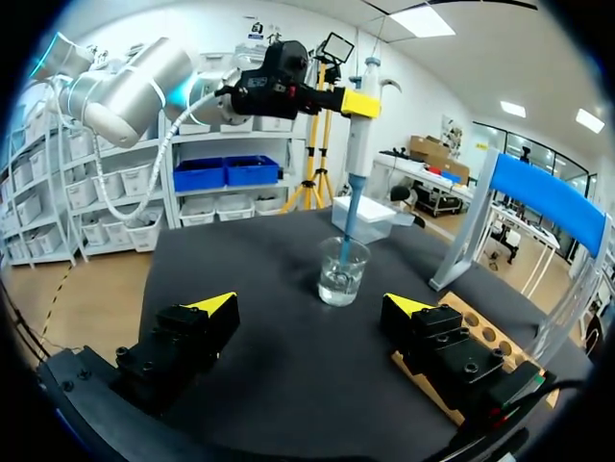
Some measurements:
Between the surface at 228,139 and the surface at 326,91, which is nearer the lens?
Answer:
surface at 326,91
Work out whether the surface at 413,163 or the surface at 356,128 is the more distant one.
Answer:
surface at 413,163
What distance is the surface at 371,235 from the camera at? Use cm. Digits only.
Answer:
44.5
How far does the surface at 413,163 sit from the surface at 356,56? Use cm. Digits only.
Answer:
158.6
Along the viewing direction, how far away is the surface at 356,56? Use cm. Digits only.
Answer:
189.3
How far off is the surface at 326,91 from the surface at 371,235? Use cm. Digits only.
Answer:
33.2
I want to know how far the surface at 259,220 is from the camera. Use cm. Digits only.
Answer:
50.0
Please estimate how far the surface at 356,128 lies from the surface at 228,139. Use cm. Digits only.
Answer:
195.6
